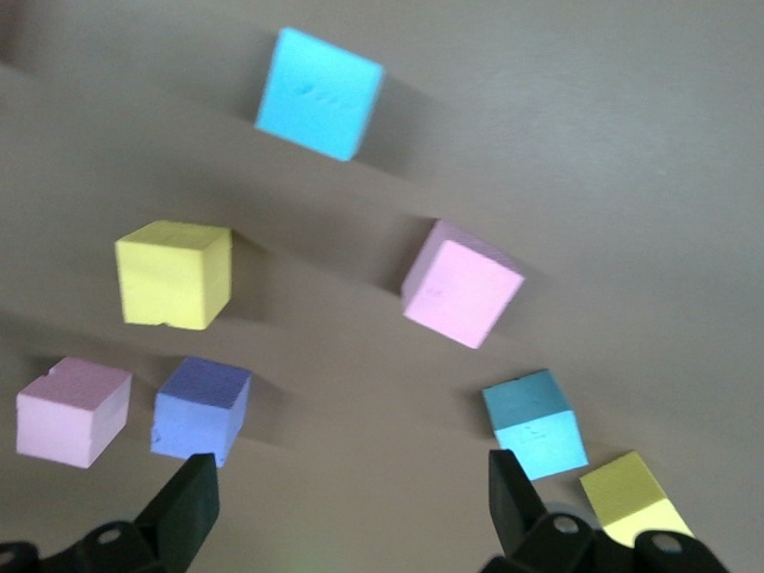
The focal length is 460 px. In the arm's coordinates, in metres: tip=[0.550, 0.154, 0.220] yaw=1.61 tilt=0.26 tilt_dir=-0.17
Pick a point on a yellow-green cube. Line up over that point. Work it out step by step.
Yellow-green cube: pixel (173, 265)
Where the gripper would land: (383, 261)
Gap right in the picture ≈ -0.141 m
Gap up in the picture ≈ 0.017 m
Picture right, in the arm's axes = (cos(yaw), sin(yaw)) = (cos(1.61), sin(1.61)) = (-0.039, 0.999)
Picture up, in the arm's axes = (-sin(yaw), cos(yaw)) = (-0.999, -0.039)
Move = gap right × picture right + gap up × picture up = -0.141 × (-0.039, 0.999) + 0.017 × (-0.999, -0.039) = (-0.011, -0.142) m
New position = tip + move = (0.550, 0.154) + (-0.011, -0.142) = (0.539, 0.012) m
Distance to move = √((-0.011)² + (-0.142)²) = 0.142 m
Already lined up (within 0.02 m)? 0.142 ≥ 0.02, so no
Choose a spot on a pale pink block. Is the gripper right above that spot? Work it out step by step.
Pale pink block: pixel (73, 408)
Where the gripper would land: (383, 261)
Gap right in the picture ≈ -0.247 m
Gap up in the picture ≈ -0.104 m
Picture right, in the arm's axes = (cos(yaw), sin(yaw)) = (cos(1.61), sin(1.61)) = (-0.039, 0.999)
Picture up, in the arm's axes = (-sin(yaw), cos(yaw)) = (-0.999, -0.039)
Move = gap right × picture right + gap up × picture up = -0.247 × (-0.039, 0.999) + (-0.104) × (-0.999, -0.039) = (0.114, -0.243) m
New position = tip + move = (0.550, 0.154) + (0.114, -0.243) = (0.664, -0.089) m
Distance to move = √(0.114² + (-0.243)²) = 0.268 m
Lined up (within 0.02 m)? 0.268 ≥ 0.02, so no
